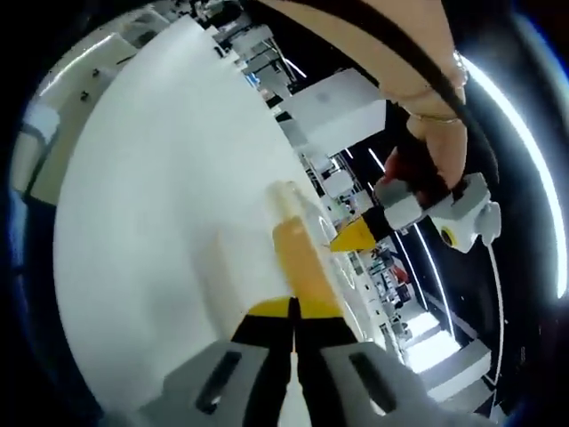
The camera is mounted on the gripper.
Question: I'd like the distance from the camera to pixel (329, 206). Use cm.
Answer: 260.8 cm.

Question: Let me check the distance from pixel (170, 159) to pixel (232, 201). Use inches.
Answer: 3.6 in.

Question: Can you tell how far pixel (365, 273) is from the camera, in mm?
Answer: 2432 mm.

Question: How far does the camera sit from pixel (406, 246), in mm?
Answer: 4495 mm.

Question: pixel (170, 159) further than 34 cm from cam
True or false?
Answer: False.

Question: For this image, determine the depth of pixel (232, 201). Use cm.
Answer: 21.5 cm.

